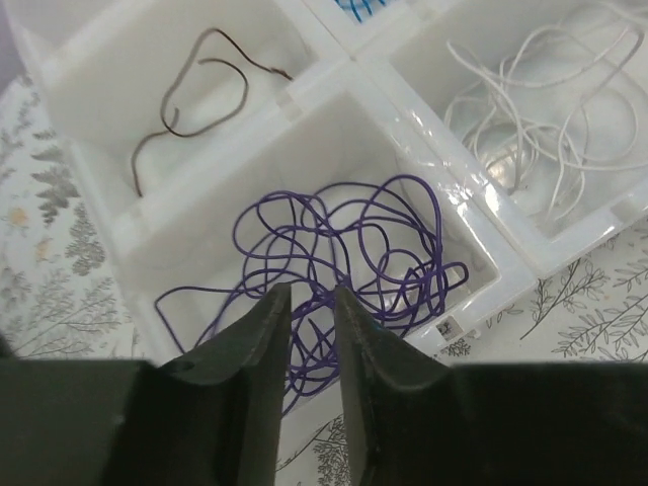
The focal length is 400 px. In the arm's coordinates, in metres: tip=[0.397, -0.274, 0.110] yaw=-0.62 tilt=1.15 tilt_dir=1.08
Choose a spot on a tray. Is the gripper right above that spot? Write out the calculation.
Tray: pixel (333, 85)
Going straight down, the gripper lands at: (354, 314)
Gap right in the image ≈ 0.007 m (measured parallel to the ground, though from here the point appears left of the landing spot)
Gap up in the image ≈ 0.091 m
Image right, in the arm's axes = (cos(yaw), sin(yaw)) = (cos(-0.62), sin(-0.62)) = (0.814, -0.581)
Image up, in the arm's axes = (-sin(yaw), cos(yaw)) = (0.581, 0.814)
Move = gap right · image right + gap up · image up = 0.007 · (0.814, -0.581) + 0.091 · (0.581, 0.814) = (0.059, 0.070) m
Goal = tip + move = (0.397, -0.274) + (0.059, 0.070) = (0.456, -0.204) m
Length of the move = √(0.059² + 0.070²) = 0.092 m
Lined up (within 0.02 m)? 0.092 ≥ 0.02, so no
